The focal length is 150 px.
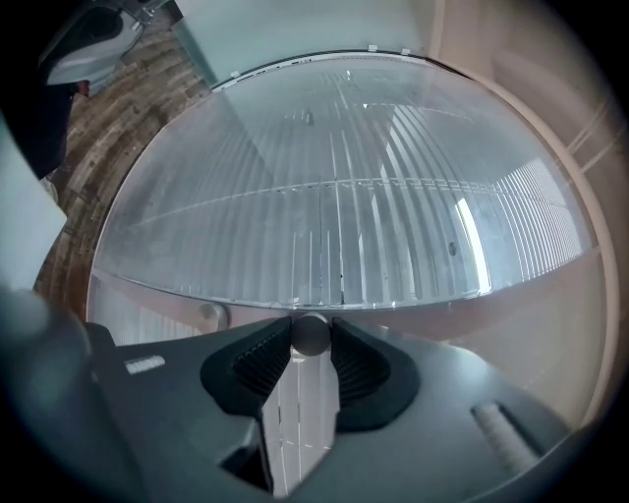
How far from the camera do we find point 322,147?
21.5 cm

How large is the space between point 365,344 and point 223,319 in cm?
12.4

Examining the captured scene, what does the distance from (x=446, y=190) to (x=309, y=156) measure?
208 mm

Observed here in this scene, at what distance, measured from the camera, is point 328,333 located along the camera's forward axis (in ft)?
0.336

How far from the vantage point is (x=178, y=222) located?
0.198 meters

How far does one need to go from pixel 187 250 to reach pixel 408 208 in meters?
0.291

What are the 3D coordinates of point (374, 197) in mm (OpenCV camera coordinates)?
(74, -58, 164)

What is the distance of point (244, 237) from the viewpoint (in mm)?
166

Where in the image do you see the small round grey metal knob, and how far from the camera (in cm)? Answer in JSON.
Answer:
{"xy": [312, 332], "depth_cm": 10.4}

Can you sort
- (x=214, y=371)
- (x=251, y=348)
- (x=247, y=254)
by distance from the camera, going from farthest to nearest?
(x=247, y=254) → (x=251, y=348) → (x=214, y=371)

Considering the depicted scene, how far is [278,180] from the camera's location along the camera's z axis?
196 mm

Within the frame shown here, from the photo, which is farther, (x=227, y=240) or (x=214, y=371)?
(x=227, y=240)

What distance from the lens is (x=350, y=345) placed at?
81 mm

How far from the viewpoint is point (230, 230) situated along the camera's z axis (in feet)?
0.568

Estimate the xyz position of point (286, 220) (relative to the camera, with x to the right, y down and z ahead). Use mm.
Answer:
(-29, -30, 167)

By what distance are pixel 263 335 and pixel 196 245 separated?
170 millimetres

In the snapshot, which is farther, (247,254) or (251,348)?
(247,254)

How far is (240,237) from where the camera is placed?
16.7 centimetres
